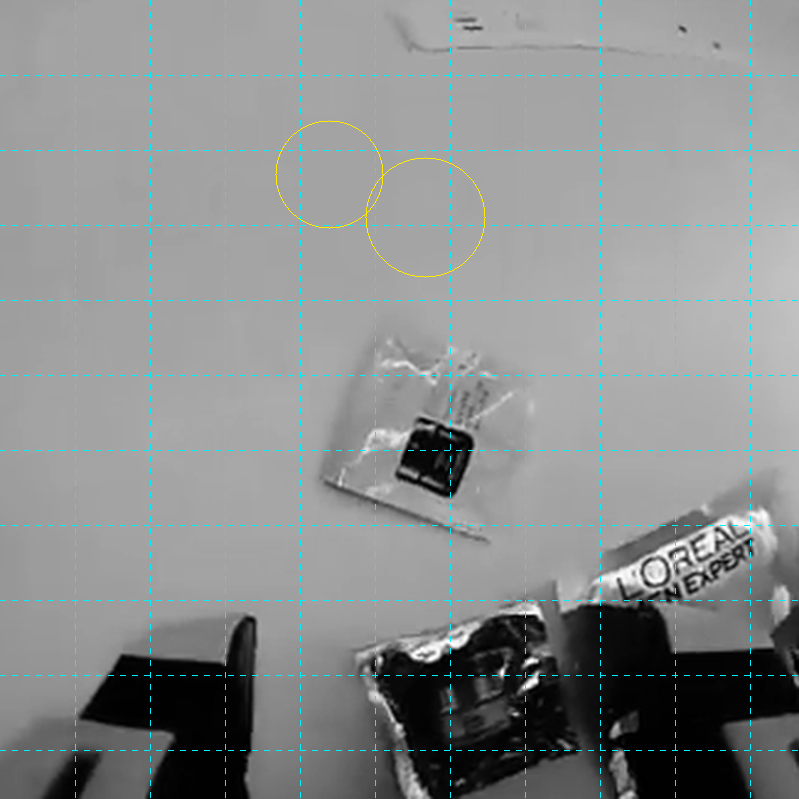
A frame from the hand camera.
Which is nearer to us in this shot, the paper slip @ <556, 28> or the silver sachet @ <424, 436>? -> The silver sachet.
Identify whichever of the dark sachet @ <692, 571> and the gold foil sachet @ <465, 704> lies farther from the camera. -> The dark sachet.
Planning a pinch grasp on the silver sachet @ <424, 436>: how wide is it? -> Around 63 mm.
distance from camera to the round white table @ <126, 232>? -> Around 193 mm.
